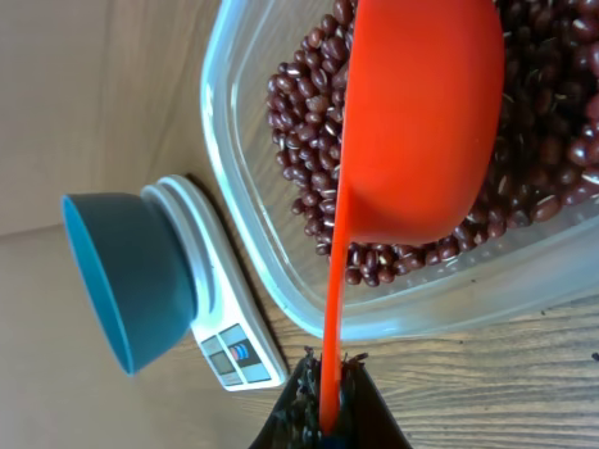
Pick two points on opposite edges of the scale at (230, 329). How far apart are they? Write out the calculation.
Actual size ≈ 21.2 cm
Opposite edges: (161, 178), (256, 387)
Size in the image = √((256 − 161)² + (387 − 178)²) = 230 px
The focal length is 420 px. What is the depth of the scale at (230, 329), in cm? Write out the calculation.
Depth = focal length × actual size / size in the image = 420 × 21.2 / 230 = 38.7 cm
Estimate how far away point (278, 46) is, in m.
0.15
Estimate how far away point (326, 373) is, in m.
0.07
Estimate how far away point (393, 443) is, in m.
0.06
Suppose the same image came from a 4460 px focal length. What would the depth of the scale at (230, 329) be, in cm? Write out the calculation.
Depth = focal length × actual size / size in the image = 4460 × 21.2 / 230 = 411.1 cm
